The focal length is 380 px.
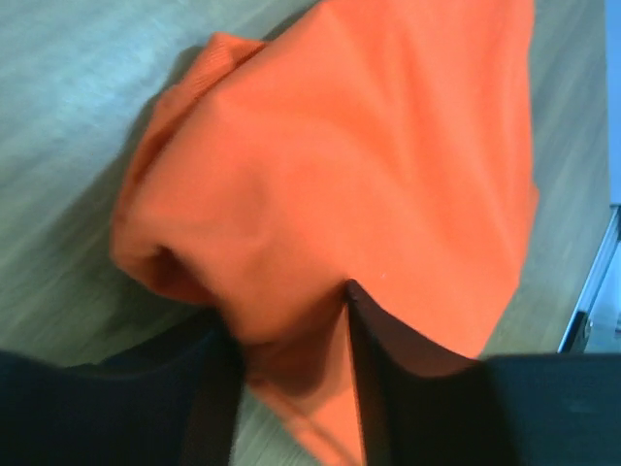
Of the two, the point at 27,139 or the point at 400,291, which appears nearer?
the point at 27,139

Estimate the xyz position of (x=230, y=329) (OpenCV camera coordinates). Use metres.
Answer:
(-0.023, 0.026, 0.106)

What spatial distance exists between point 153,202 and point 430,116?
0.145m

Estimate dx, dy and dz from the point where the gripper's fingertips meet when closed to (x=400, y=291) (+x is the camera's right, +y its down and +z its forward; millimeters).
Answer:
(49, 8, 37)

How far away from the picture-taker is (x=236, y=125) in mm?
119

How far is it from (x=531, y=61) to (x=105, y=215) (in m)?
0.333

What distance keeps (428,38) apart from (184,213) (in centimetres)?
15.2

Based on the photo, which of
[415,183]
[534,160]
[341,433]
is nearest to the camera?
[341,433]

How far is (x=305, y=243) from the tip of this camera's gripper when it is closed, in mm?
21

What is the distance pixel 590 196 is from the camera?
1.623 ft

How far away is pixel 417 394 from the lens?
0.046 m

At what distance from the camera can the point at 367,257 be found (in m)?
0.166

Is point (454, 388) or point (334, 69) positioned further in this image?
point (334, 69)

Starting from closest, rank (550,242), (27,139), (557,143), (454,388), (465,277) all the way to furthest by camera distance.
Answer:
(454,388) < (27,139) < (465,277) < (557,143) < (550,242)

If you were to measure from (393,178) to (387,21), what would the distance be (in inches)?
2.68

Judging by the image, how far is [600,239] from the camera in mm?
572

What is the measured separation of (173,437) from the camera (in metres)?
0.067

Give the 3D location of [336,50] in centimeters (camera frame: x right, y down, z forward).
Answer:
(0.9, -7.2, 14.6)

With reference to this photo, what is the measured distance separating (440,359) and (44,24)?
124 millimetres

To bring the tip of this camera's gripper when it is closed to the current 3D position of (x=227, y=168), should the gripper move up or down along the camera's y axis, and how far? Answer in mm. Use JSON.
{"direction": "up", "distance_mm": 40}

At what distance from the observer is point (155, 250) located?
4.32 inches

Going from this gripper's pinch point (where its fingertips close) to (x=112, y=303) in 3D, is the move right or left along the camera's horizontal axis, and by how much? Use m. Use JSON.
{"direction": "left", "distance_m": 0.056}

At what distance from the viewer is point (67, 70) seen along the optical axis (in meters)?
0.101

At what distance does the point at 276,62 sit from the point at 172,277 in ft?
0.259

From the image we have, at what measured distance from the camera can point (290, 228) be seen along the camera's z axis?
132mm

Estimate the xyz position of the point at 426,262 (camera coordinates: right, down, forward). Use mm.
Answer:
(60, 13, 200)

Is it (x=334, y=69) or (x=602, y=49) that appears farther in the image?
(x=602, y=49)
